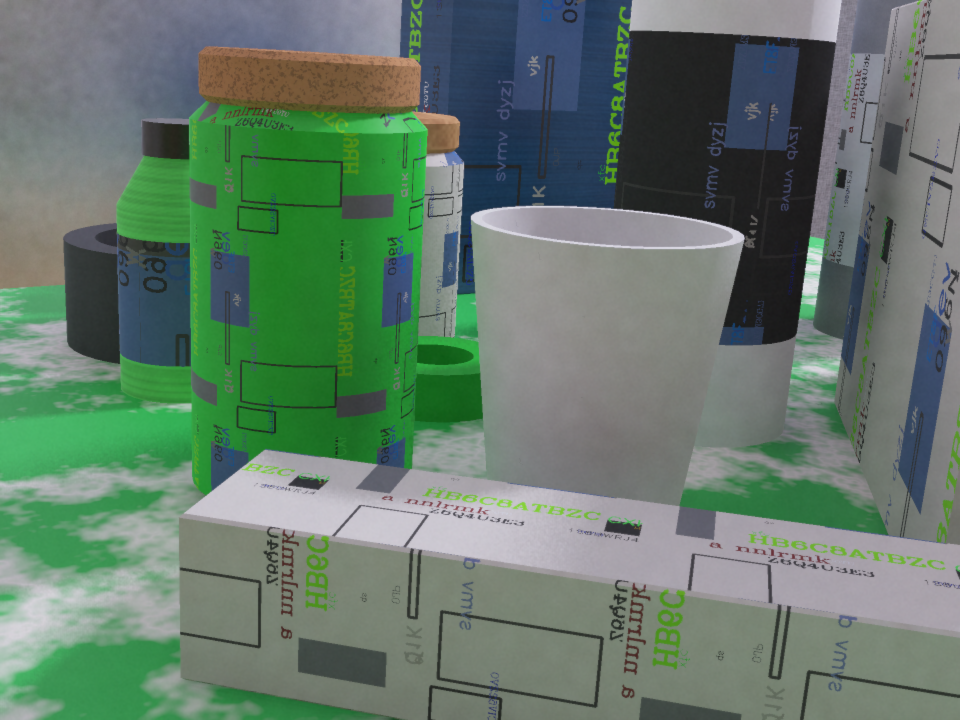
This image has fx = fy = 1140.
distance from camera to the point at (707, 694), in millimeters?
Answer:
That's 226 millimeters.
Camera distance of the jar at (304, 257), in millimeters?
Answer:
About 311 millimeters.
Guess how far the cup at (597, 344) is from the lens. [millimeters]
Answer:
Somewhere near 287 millimeters.
